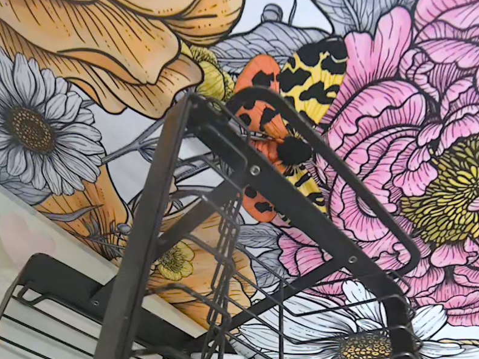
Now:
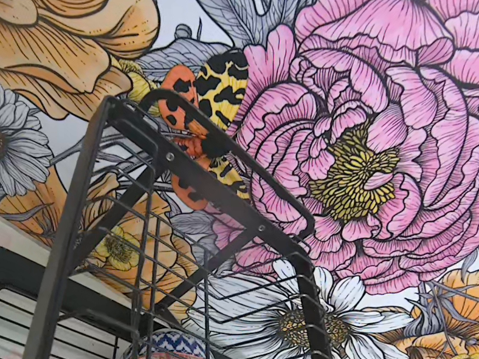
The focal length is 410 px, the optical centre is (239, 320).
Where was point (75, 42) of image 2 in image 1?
[140, 24]
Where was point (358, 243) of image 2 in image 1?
[448, 270]
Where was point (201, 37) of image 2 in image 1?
[293, 21]
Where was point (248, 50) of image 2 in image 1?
[351, 38]
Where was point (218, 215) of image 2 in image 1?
[287, 228]
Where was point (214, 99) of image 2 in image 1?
[299, 97]
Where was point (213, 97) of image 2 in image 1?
[298, 94]
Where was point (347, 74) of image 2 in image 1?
[473, 71]
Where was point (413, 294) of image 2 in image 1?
out of view
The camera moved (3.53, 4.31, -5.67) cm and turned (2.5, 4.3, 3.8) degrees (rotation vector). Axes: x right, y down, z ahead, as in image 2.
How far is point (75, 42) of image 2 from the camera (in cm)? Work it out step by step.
In image 1: (140, 24)
Lens distortion: small, but non-square pixels can throw off triangulation
Depth by eye ≈ 34.8 cm
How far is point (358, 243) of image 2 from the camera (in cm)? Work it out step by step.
In image 1: (448, 270)
Lens distortion: small
Corrected for the turn = (448, 270) rotated by (-2.5, -4.3, -3.8) degrees = (407, 277)
Disparity in x = 407 − 358 = 49 px
Pixels from centre = 407 − 239 = 168 px
Depth = (focal length × move right − pixels from centre × move ahead) ÷ disparity = (410 × 3.53 − 168 × (-5.67)) ÷ 49 = (1447.3 − (-952.56)) ÷ 49 = 2399.86 ÷ 49 = 49.0 cm
